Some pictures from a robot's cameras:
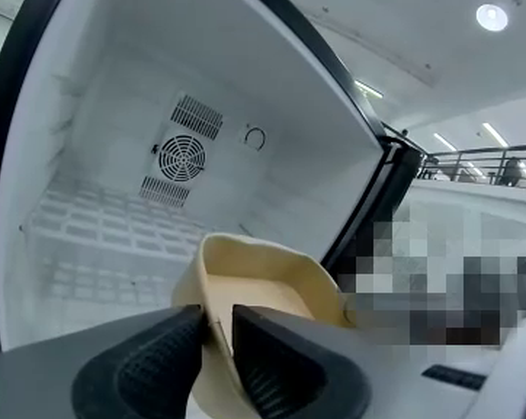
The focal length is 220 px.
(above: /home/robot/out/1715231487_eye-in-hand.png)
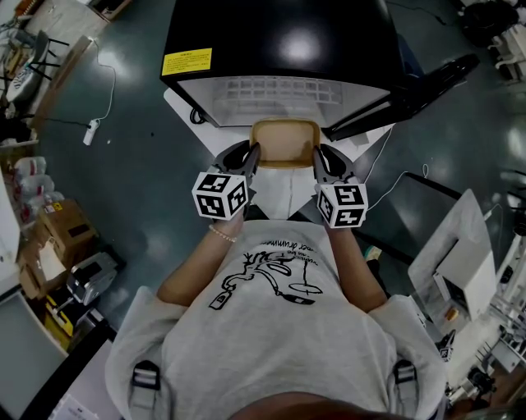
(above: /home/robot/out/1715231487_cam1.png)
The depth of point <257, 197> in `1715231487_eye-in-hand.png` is 18 inches.
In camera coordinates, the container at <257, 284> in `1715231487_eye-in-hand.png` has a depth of 7 inches.
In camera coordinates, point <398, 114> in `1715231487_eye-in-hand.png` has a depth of 216 inches.
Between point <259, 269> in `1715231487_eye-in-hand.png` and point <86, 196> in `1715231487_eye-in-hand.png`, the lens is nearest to point <259, 269> in `1715231487_eye-in-hand.png`.
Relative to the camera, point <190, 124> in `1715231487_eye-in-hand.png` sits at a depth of 13 inches.
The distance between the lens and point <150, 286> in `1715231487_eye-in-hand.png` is 15 inches.
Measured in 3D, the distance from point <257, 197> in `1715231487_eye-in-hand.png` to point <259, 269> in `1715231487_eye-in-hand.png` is 11 inches.
